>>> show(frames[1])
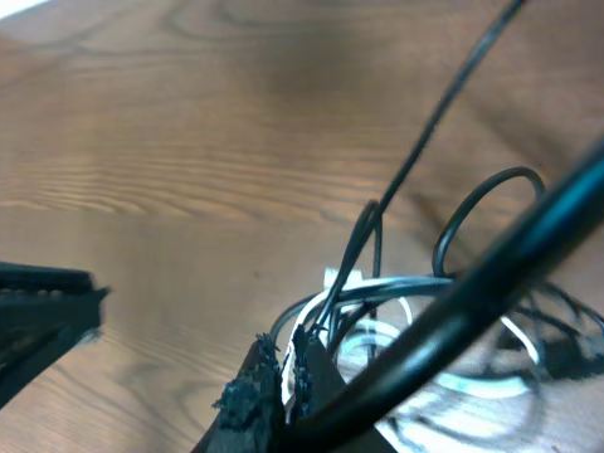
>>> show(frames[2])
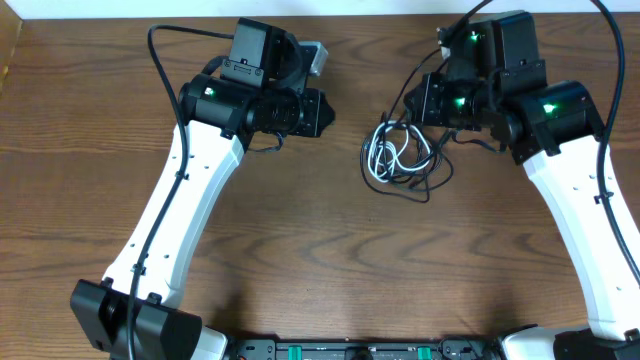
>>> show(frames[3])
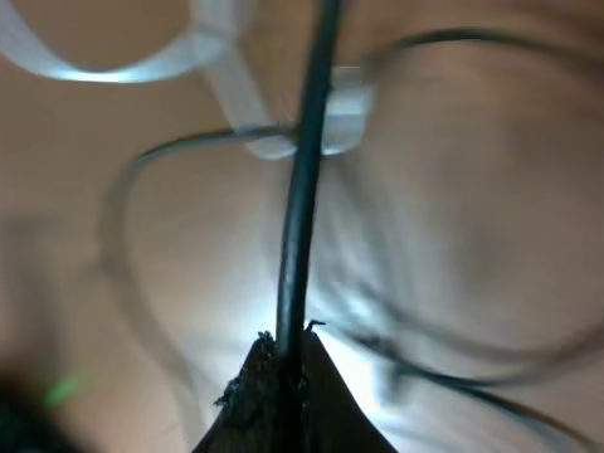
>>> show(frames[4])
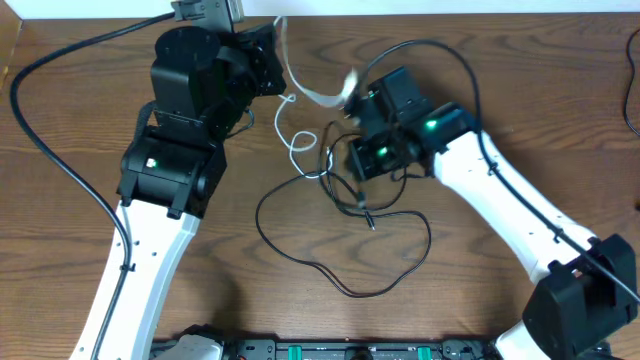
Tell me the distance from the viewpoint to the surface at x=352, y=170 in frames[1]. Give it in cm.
About 39.4 cm.
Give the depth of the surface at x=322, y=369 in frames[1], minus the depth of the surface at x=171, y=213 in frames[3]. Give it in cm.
-21.3 cm.
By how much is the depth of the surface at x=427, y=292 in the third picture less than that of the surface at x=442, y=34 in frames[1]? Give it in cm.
13.3 cm.
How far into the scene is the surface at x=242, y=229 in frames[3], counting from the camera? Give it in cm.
About 26.9 cm.
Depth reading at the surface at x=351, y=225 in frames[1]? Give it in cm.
About 39.2 cm.
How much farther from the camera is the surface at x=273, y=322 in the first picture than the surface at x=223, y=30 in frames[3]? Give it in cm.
16.9 cm.
